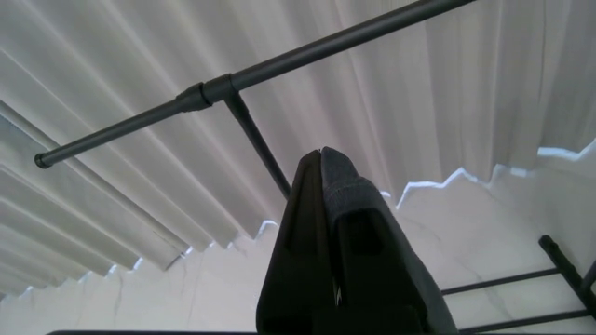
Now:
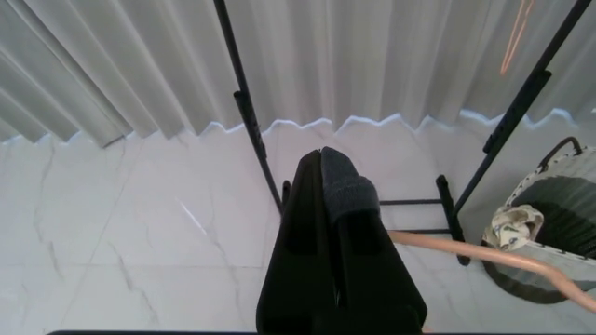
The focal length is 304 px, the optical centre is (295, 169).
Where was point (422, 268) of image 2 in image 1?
out of view
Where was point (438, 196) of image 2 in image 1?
[551, 265]
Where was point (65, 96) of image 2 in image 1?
[125, 231]
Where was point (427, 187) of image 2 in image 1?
[531, 253]
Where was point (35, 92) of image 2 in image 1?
[99, 232]
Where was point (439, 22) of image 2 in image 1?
[488, 75]
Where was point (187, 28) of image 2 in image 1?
[225, 146]
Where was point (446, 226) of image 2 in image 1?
[580, 306]
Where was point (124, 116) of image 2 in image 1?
[180, 236]
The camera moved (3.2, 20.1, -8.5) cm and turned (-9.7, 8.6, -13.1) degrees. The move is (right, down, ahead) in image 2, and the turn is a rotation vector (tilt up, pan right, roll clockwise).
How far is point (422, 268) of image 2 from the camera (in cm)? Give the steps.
In image 1: out of view, so can't triangulate
Depth ≈ 117.2 cm
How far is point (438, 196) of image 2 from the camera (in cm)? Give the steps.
In image 1: (551, 265)
Lens distortion: small
Without the rotation = (551, 265) rotated by (9.7, -8.6, 13.1) degrees = (454, 247)
Disparity in y = 247 - 196 = 51 px
Pixels from centre = 247 - 169 = 78 px
Depth = (focal length · move down - pixels from centre · move ahead) / disparity = (304 · 20.1 - 78 · (-8.5)) / 51 = (6110.4 - (-663)) / 51 = 6773.4 / 51 = 132.8 cm
